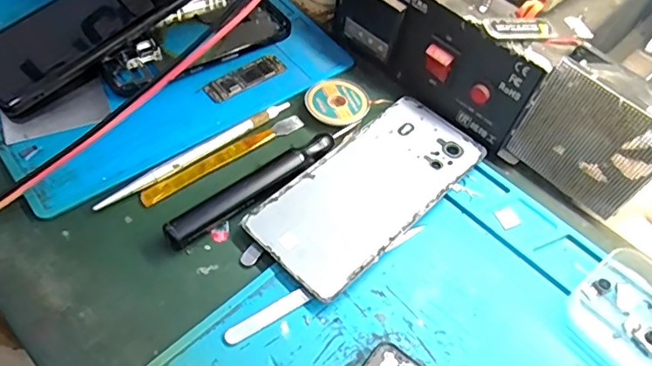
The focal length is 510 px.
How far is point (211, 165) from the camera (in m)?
0.339
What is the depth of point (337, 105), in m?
0.365
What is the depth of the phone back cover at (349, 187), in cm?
33.2
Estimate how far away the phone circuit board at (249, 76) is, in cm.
38.0
